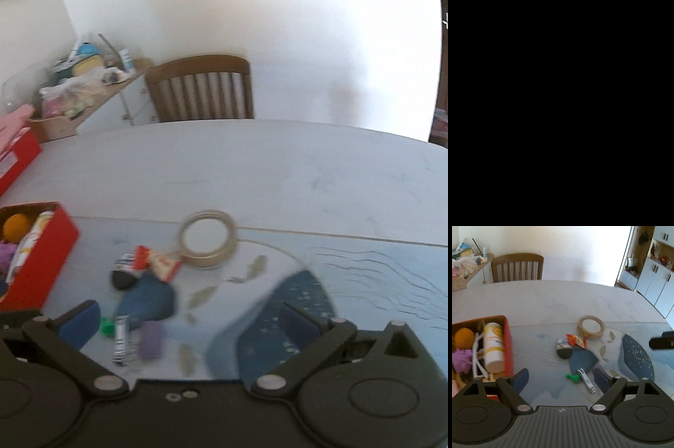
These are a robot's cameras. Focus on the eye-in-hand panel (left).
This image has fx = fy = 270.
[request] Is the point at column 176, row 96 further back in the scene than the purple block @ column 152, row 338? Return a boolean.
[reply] True
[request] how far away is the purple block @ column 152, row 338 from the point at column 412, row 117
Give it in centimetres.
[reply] In the real scene, the point at column 412, row 117 and the purple block @ column 152, row 338 are separated by 132.9 centimetres, point to point.
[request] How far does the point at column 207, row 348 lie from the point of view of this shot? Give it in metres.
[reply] The camera sees the point at column 207, row 348 at a depth of 0.245 metres.
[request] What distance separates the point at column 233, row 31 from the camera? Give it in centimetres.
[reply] The estimated depth of the point at column 233, row 31 from the camera is 91.2 centimetres.
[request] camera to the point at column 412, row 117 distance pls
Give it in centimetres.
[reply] The point at column 412, row 117 sits 97.3 centimetres from the camera.
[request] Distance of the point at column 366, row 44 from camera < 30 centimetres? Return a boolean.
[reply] False
